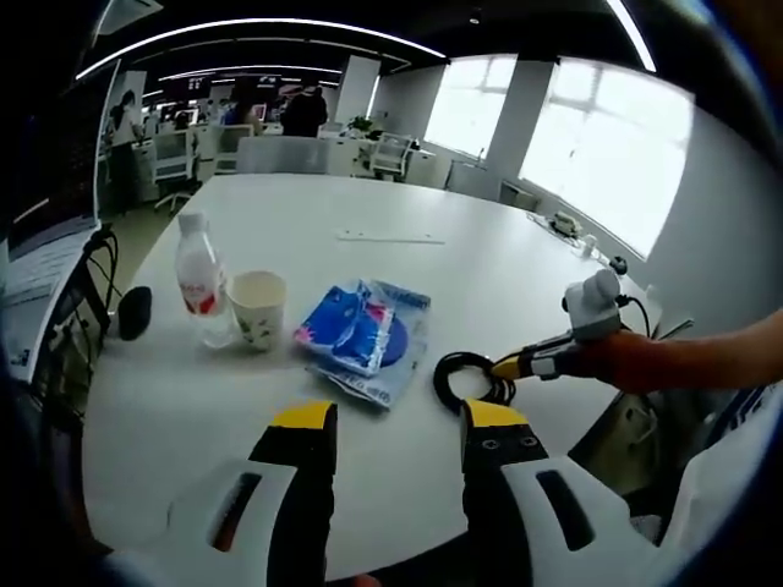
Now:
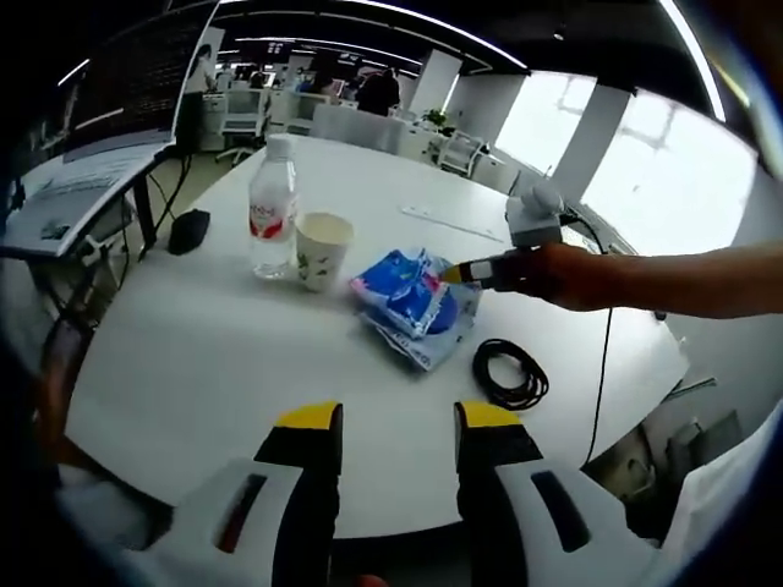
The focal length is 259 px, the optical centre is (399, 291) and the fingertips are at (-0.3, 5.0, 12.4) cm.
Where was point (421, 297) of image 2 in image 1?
[368, 332]
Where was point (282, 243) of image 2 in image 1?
[220, 314]
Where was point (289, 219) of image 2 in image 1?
[220, 290]
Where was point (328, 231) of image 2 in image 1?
[261, 294]
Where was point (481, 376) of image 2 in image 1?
[444, 395]
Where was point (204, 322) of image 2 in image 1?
[171, 405]
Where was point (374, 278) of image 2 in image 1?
[318, 323]
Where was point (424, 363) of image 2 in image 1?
[384, 400]
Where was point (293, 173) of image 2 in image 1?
[210, 245]
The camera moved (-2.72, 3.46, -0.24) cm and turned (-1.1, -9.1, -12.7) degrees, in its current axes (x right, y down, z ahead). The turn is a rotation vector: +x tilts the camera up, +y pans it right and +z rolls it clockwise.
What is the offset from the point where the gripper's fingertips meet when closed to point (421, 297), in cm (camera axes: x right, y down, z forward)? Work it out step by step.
Same point in image 1: (368, 332)
Lens distortion: small
Without the rotation = (368, 332) rotated by (1.1, 9.1, 12.7) degrees = (401, 323)
Shift in y = 323 - 297 = 26 px
Pixels from centre = 323 - 291 = 32 px
Depth = (focal length * move down - pixels from centre * move ahead) / shift = (259 * 3.46 - 32 * (-0.24)) / 26 = (896.14 - (-7.68)) / 26 = 903.82 / 26 = 34.8 cm
Right of the camera = (x - centre x) * depth / focal length = (421 - 399) * 34.8 / 259 = 3.0 cm
Down from the camera = (y - centre y) * depth / focal length = (297 - 291) * 34.8 / 259 = 0.8 cm
From the fingertips = (right, down, depth) - fingertips = (3.0, 0.8, 34.8) - (-0.3, 5.0, 12.4) = (3.3, -4.2, 22.4) cm
If I closed now, would that point be between the fingertips? no
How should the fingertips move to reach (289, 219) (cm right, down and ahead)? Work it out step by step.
Same point in image 1: (220, 290)
Lens distortion: large, but it mostly cancels out here
Without the rotation = (220, 290) rotated by (1.1, 9.1, 12.7) degrees = (279, 254)
Shift in y = 254 - 219 = 35 px
Pixels from centre = 254 - 291 = -37 px
Depth = (focal length * move down - pixels from centre * move ahead) / shift = (259 * 3.46 - (-37) * (-0.24)) / 35 = (896.14 - 8.88) / 35 = 887.26 / 35 = 25.4 cm
Right of the camera: about -11.8 cm
Down from the camera: about -7.7 cm
From the fingertips = (right, down, depth) - fingertips = (-11.8, -7.7, 25.4) - (-0.3, 5.0, 12.4) = (-11.5, -12.7, 13.0) cm
If I closed now, would that point be between the fingertips? no
